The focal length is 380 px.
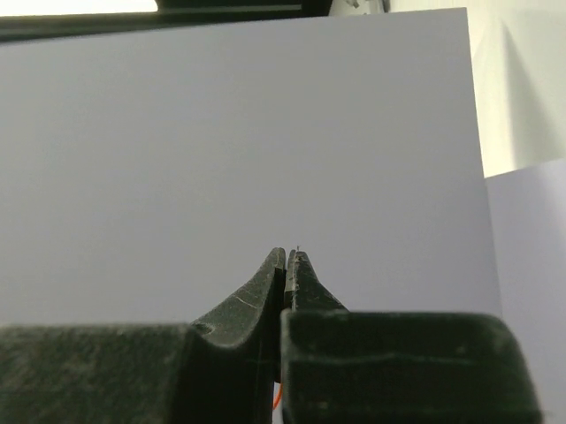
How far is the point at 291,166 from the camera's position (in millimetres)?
656

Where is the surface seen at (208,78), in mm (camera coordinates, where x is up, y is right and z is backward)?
(226, -125, -653)

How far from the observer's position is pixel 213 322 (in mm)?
77

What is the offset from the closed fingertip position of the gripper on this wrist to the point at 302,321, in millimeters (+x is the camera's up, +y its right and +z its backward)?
(8, -1, 116)

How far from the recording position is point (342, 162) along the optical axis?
0.651 metres

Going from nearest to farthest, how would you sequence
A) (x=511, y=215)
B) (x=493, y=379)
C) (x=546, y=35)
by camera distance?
(x=493, y=379) → (x=546, y=35) → (x=511, y=215)

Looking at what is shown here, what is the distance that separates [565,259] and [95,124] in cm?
75.3

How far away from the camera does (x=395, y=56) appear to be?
2.083 ft

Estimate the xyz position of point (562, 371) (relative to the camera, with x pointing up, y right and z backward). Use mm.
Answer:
(-229, 400, -524)

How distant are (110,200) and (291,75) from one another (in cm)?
37.7

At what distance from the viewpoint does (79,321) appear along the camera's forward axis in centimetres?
69.6

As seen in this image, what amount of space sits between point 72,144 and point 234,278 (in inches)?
14.24

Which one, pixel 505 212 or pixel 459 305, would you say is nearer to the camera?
pixel 505 212

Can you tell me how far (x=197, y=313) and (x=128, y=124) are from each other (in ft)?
1.138

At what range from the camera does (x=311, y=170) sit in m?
0.654

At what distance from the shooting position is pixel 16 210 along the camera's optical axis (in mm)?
687

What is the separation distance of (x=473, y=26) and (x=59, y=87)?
0.740 m

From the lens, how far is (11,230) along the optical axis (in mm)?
690

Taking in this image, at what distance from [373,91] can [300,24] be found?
16.7 centimetres

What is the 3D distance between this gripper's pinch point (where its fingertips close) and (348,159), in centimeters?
52.3

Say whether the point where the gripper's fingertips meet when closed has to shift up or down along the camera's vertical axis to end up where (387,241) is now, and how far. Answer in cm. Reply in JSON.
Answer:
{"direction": "down", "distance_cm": 3.3}

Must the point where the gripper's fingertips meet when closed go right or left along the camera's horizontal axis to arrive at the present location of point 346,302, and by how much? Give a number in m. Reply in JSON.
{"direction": "right", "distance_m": 0.108}

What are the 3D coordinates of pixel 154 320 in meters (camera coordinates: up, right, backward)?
(-0.191, -0.226, -0.688)

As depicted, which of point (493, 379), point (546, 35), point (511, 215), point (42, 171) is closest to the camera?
point (493, 379)

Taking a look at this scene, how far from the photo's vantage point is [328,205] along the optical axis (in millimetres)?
656

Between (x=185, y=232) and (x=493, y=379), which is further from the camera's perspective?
(x=185, y=232)

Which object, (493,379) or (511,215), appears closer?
(493,379)
